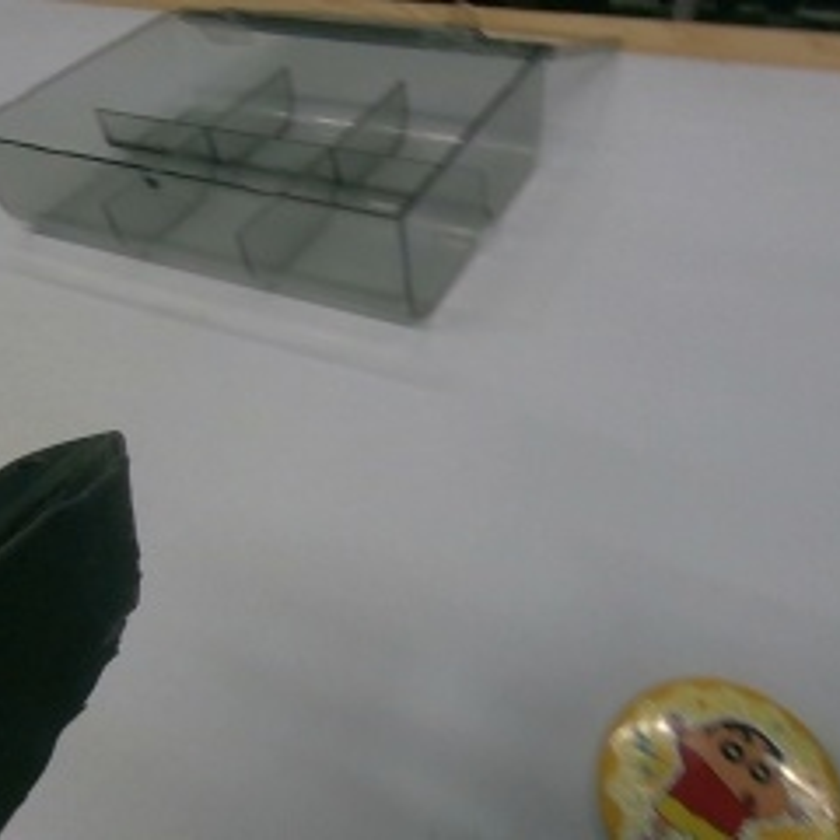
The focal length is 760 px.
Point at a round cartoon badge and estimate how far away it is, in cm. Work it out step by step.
Location: (719, 771)
Edges: (603, 759), (827, 759)
Span in the image = 827 - 603 = 224 px
True span ≈ 4.2 cm
Distance from the camera = focal length × true span / span in the image = 760 × 4.2 / 224 = 14.2 cm
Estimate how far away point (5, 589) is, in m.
0.06
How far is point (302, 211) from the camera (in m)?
0.23
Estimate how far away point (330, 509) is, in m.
0.20
